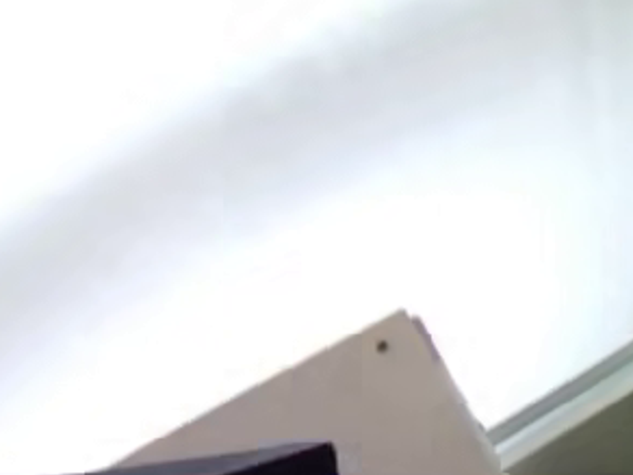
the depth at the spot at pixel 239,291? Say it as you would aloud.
Fifty-two centimetres.
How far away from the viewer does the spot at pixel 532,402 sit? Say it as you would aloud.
Seventy-three centimetres.
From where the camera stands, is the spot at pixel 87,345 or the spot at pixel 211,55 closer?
The spot at pixel 211,55.
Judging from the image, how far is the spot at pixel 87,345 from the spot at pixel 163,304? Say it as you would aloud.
Six centimetres.
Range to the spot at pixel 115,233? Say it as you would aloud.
Forty-six centimetres.
